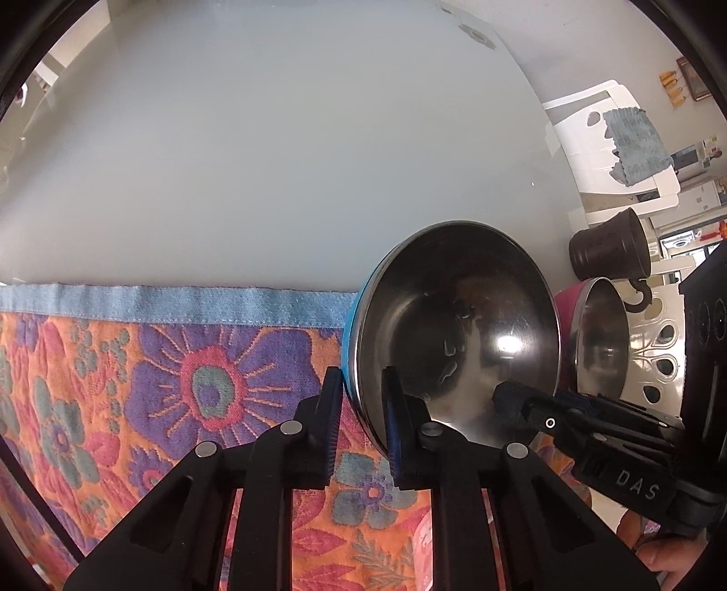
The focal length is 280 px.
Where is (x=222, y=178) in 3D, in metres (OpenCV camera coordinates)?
(-0.088, -0.080, 0.151)

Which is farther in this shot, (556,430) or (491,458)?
(556,430)

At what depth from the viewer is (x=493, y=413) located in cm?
13.7

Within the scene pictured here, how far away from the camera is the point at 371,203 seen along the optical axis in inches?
6.97

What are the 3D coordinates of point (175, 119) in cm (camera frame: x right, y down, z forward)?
(-14.3, -14.2, 14.5)

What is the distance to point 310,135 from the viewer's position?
173 mm

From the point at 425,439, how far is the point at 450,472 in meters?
0.015

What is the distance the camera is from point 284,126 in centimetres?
16.9

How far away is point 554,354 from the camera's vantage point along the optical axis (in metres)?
0.126

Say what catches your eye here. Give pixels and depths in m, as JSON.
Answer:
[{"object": "pale tabletop", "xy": [272, 136], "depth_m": 0.165}, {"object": "floral mat", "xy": [159, 387], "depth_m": 0.120}]

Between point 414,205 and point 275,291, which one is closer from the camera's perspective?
point 275,291

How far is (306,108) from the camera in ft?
0.578

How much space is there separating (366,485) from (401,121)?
273 mm

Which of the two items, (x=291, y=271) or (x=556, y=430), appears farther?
(x=291, y=271)

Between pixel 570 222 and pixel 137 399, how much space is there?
0.437m

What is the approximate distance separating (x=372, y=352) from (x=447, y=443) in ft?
0.229

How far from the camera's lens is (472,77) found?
0.256 meters

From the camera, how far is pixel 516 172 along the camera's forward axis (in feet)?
0.778
